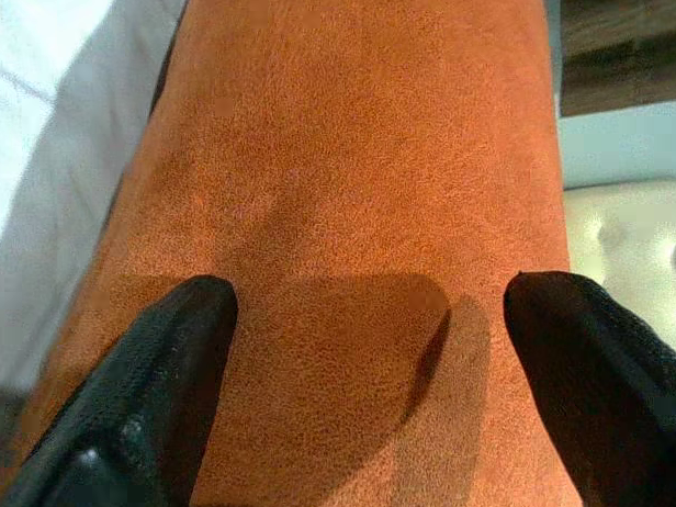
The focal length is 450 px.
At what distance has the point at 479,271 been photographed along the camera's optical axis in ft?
0.390

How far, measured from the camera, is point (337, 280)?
0.370 feet

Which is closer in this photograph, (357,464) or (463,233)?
(357,464)

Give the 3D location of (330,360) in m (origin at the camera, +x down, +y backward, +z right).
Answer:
(0.025, -0.104, -0.002)

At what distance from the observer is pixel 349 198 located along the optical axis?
4.80 inches

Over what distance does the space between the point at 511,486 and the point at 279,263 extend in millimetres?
76

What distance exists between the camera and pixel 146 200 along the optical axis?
0.402ft

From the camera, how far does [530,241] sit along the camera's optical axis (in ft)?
0.389

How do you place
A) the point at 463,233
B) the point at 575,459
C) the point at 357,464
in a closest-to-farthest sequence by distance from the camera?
1. the point at 575,459
2. the point at 357,464
3. the point at 463,233

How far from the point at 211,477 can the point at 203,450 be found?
0.057ft

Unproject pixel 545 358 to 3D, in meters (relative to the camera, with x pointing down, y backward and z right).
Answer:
(0.020, -0.085, 0.040)

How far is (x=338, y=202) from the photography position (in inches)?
4.75

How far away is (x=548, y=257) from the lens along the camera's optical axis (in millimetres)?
124

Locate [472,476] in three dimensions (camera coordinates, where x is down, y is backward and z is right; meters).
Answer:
(0.051, -0.100, 0.031)

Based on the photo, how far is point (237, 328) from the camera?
0.106m

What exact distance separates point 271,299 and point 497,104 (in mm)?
102

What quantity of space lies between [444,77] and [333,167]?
60 millimetres

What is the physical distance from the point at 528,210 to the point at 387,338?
5.5 cm

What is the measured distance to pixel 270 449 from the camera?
0.311 ft

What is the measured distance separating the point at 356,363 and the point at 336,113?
0.254ft

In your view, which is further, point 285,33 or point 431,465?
point 285,33

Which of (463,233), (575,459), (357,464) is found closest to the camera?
(575,459)
